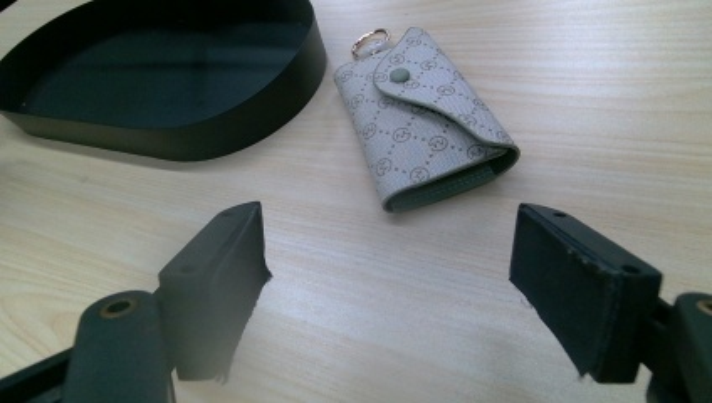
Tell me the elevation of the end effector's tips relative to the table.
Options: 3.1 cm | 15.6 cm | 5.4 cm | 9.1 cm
5.4 cm
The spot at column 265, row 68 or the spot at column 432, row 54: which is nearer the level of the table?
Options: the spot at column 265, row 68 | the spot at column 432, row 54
the spot at column 265, row 68
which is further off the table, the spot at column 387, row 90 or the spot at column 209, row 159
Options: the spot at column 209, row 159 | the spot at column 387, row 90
the spot at column 387, row 90
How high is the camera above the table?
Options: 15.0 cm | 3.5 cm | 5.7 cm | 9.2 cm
15.0 cm
